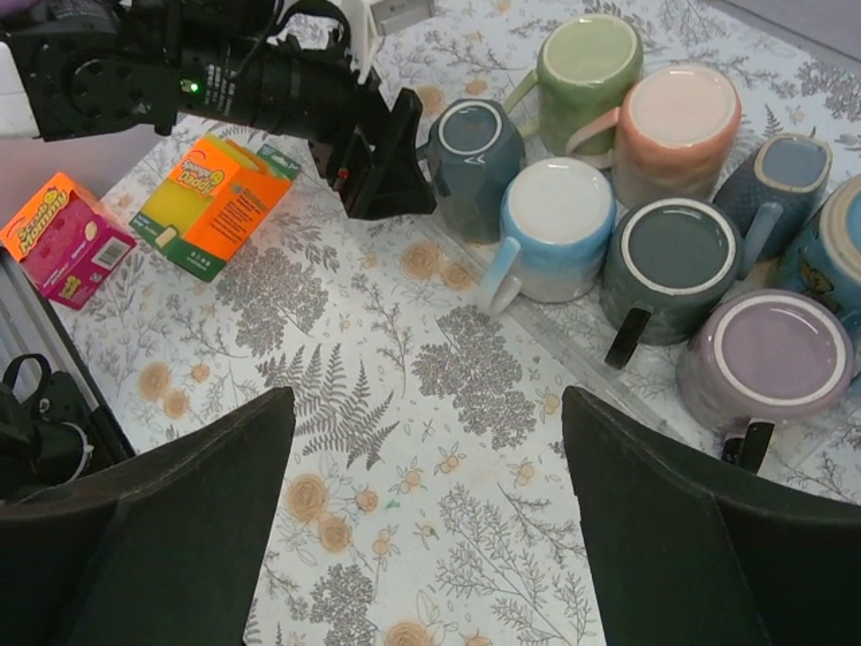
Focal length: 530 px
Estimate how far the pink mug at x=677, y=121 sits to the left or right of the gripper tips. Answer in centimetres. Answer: Right by 17.6 cm
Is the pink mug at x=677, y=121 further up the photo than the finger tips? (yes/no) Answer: Yes
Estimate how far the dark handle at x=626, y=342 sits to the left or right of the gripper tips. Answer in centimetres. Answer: Right by 13.9 cm
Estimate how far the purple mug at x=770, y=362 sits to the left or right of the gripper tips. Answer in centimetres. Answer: Right by 20.6 cm
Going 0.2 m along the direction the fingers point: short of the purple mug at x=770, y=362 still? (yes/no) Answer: No
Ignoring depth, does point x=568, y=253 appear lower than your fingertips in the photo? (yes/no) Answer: No
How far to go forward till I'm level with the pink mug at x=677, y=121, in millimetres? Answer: 273 mm
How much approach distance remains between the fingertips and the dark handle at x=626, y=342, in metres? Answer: 0.152 m
